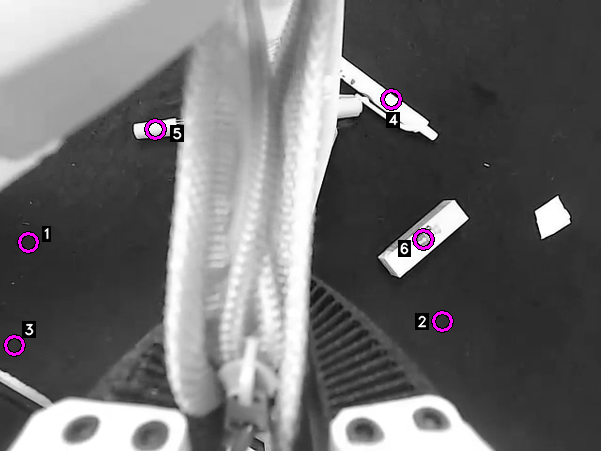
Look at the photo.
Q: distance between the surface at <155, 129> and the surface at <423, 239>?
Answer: roughly 18.5 cm
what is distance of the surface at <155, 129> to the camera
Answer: Maybe 26.8 cm.
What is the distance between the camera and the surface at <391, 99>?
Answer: About 27.6 cm.
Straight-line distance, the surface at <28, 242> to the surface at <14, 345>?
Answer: Straight line: 6.5 cm.
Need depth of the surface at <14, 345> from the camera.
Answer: It's roughly 26.7 cm from the lens.
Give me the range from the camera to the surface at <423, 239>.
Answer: Its depth is about 27.6 cm.
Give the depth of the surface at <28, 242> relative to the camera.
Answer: It's roughly 26.7 cm from the lens.
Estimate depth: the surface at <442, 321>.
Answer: About 28.8 cm.
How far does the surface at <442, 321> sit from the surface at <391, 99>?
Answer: Straight line: 15.3 cm.
